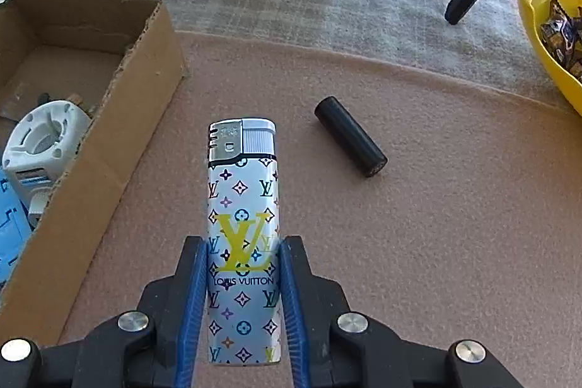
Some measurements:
<question>Please compute the straight-line distance between the patterned lighter at column 245, row 314 and the box at column 105, row 46. Reply in plain English.</question>
<answer>As the crow flies, the patterned lighter at column 245, row 314 to the box at column 105, row 46 is 244 mm.</answer>
<question>How wide is the patterned lighter, for grasping purposes? Reply in plain English.</question>
<answer>A grasp on the patterned lighter requires a jaw opening of about 21 mm.</answer>
<question>In terms of depth, which comes first from the camera: the patterned lighter or the box at column 105, row 46? Reply in plain English.</question>
<answer>Looking at the patterned lighter and the box at column 105, row 46, the camera sits closer to the patterned lighter.</answer>
